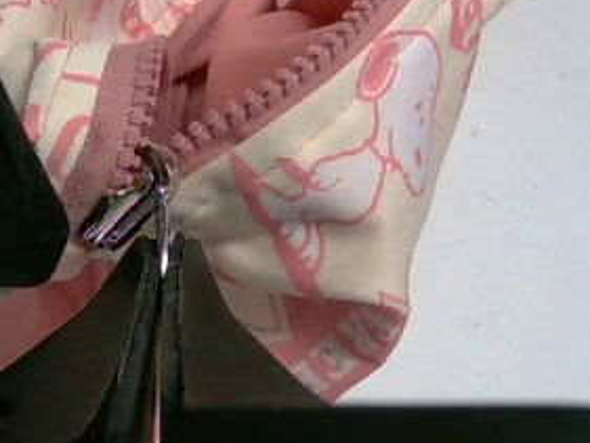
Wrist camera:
Is the slider located at (127, 211) in front of pixel (17, 145), as seen from the camera? True or false? Answer: false
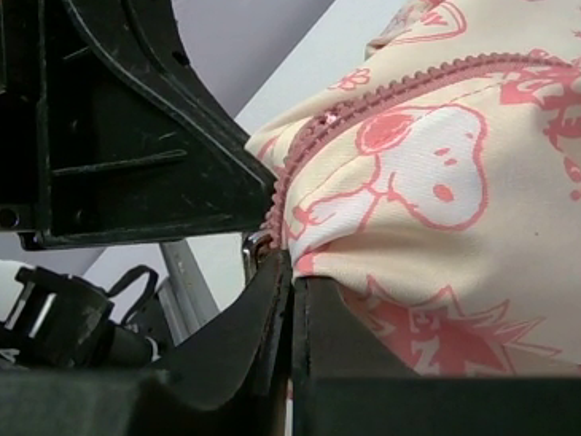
Is pixel (276, 21) in front of pixel (413, 249), as seen from the camera? True or false? Answer: false
